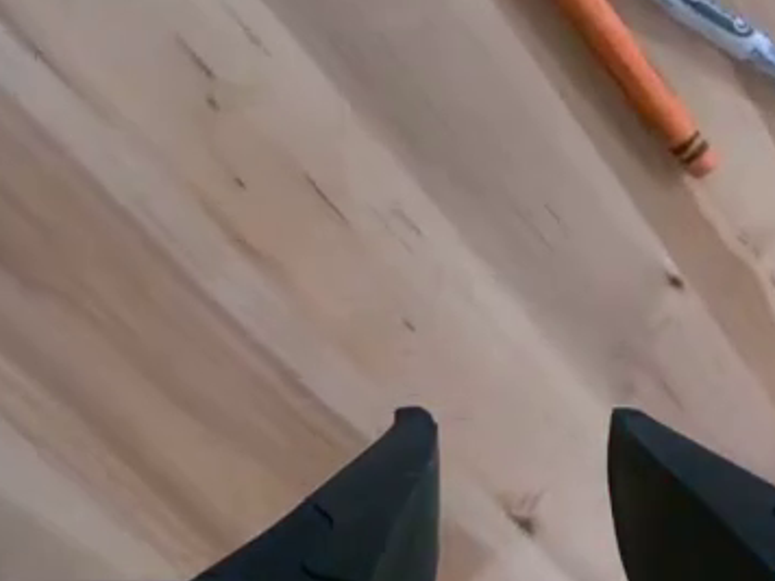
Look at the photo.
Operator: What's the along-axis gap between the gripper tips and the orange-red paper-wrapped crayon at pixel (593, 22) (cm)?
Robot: 9.7 centimeters
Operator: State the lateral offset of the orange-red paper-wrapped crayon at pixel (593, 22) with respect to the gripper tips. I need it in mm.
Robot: Right: 20 millimeters
